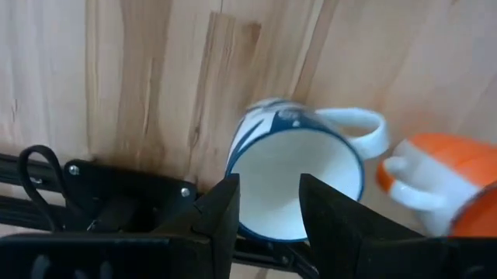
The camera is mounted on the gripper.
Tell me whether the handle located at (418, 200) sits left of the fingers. Nope
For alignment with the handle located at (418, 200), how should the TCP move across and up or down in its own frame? Right 0.111 m; down 0.046 m
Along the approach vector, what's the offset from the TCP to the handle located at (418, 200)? 0.059 m
